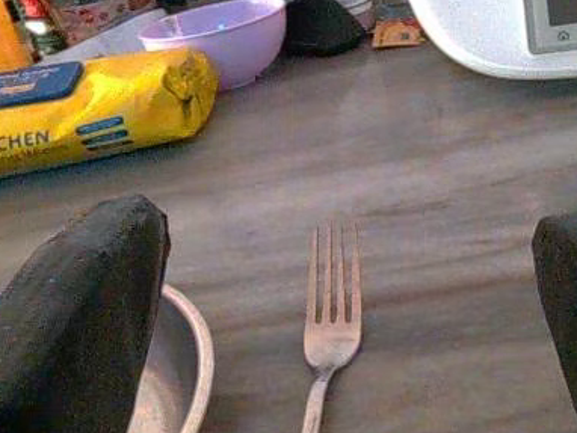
Give me the depth of pixel x=307, y=414. -> approximately 21.1 cm
Say the depth of pixel x=64, y=272. -> approximately 7.3 cm
Measure pixel x=391, y=208 to pixel x=64, y=272, straight line. -> approximately 26.3 cm
